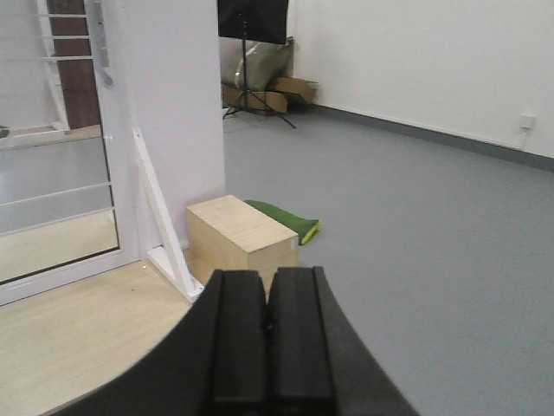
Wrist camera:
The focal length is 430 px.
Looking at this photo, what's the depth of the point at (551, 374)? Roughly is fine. 130 cm.
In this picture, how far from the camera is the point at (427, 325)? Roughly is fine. 149 cm.
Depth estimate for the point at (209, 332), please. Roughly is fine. 9 cm.
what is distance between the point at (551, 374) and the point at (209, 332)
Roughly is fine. 158 cm.
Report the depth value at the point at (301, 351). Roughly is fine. 9 cm.
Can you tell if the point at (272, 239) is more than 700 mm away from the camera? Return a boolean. True
